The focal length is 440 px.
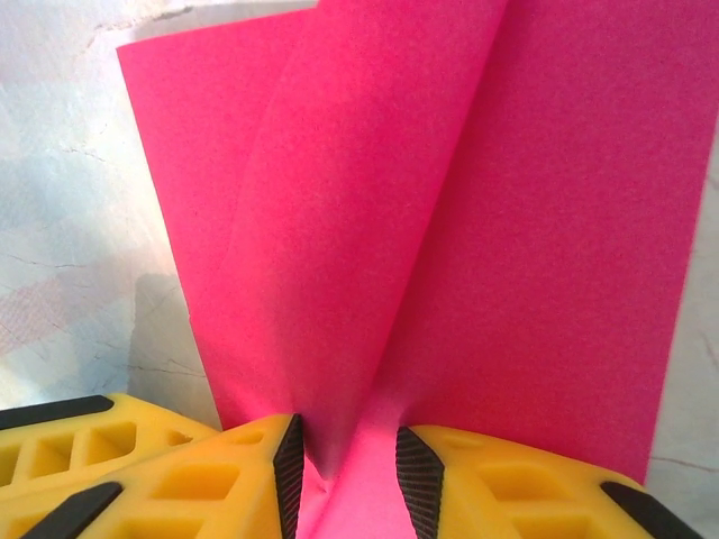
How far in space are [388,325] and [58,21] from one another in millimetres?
88

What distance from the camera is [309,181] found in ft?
0.23

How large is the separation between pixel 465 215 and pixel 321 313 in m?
0.03

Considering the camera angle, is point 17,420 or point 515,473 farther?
point 17,420

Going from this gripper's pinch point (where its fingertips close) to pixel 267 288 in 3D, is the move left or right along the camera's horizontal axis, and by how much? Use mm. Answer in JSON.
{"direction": "left", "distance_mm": 18}

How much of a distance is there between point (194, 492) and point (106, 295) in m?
0.07

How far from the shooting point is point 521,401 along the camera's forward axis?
70mm

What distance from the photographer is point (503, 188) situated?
0.06 metres

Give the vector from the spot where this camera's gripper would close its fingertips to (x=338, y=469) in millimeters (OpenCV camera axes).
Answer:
(-5, 9, 5)

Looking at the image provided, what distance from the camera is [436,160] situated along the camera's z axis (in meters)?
0.06

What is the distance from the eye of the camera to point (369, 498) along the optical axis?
97mm

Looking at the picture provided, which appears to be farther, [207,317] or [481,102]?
[207,317]

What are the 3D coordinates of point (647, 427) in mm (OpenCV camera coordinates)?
(42, 22, 62)

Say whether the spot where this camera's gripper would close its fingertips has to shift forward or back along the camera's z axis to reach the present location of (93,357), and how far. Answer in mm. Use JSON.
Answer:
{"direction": "forward", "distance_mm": 39}

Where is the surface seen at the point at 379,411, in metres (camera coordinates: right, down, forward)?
(0.005, 0.027, 0.085)

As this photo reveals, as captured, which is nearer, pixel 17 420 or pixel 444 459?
pixel 444 459

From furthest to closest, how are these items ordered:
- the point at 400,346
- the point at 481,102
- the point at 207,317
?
1. the point at 207,317
2. the point at 400,346
3. the point at 481,102

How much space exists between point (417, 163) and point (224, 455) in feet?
0.18

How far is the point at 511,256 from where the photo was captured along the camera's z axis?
61mm

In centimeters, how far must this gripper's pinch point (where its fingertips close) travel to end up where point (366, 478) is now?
1.1

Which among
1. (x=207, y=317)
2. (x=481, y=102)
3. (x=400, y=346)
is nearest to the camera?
(x=481, y=102)

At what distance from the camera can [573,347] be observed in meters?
0.06

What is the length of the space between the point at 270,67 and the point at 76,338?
0.11 meters

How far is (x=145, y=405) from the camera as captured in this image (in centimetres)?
11.4

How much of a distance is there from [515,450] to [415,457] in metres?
0.02

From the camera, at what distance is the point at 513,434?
0.07m

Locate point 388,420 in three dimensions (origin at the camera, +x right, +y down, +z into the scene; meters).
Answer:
(0.007, 0.029, 0.085)
